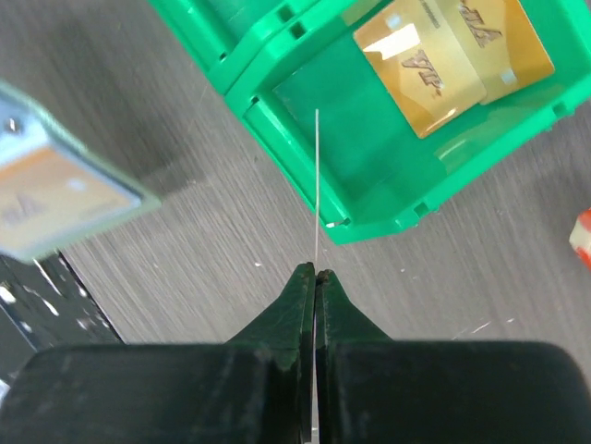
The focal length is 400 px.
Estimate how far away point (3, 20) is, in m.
0.257
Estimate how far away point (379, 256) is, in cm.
31.0
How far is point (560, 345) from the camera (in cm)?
33.8
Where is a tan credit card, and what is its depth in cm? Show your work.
Pixel: (405, 39)
Endpoints: (385, 85), (455, 38)
Apparent size = sqrt((455 - 385)**2 + (85 - 38)**2) = 84 px
Physical size ~ 5.3 cm
Depth = focal length * physical size / apparent size = 400 * 5.3 / 84 = 25.2 cm
